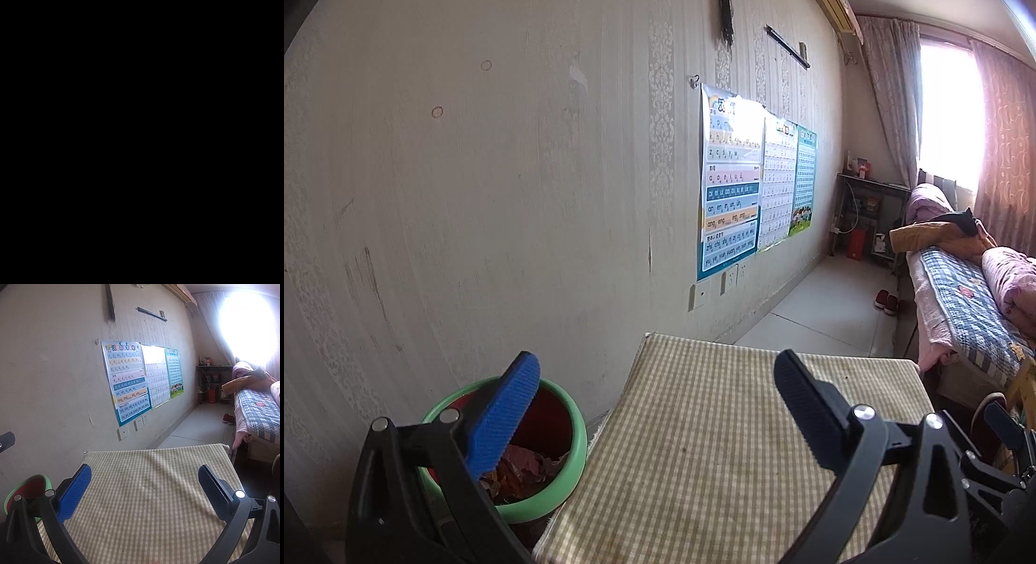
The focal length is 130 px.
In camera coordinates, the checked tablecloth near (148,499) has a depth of 290mm.
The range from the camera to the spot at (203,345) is 2124mm.
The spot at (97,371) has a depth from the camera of 720mm.
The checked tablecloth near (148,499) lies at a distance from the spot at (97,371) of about 715mm.
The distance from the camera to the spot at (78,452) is 679mm.
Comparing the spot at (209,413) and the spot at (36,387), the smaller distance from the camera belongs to the spot at (36,387).
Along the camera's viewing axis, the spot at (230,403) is 2075mm out.
